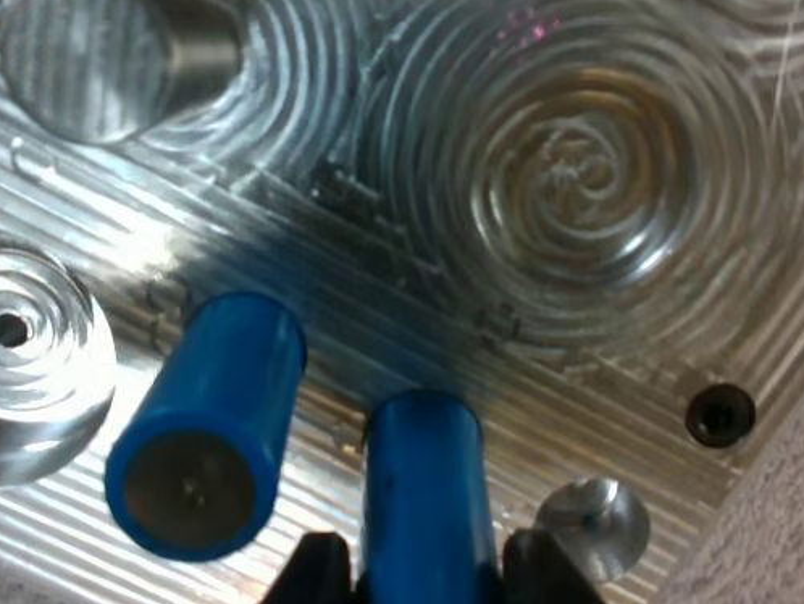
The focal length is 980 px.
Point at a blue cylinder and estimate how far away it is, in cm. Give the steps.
Pixel: (192, 469)
Edges: (150, 389), (280, 467)
Apparent size = √((280 - 150)² + (467 - 389)²) = 152 px
Real size ≈ 1.7 cm
Depth = focal length · real size / apparent size = 980 · 1.7 / 152 = 11.0 cm
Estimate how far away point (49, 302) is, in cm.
14.7
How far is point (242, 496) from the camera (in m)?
0.104
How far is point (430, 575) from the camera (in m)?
0.101
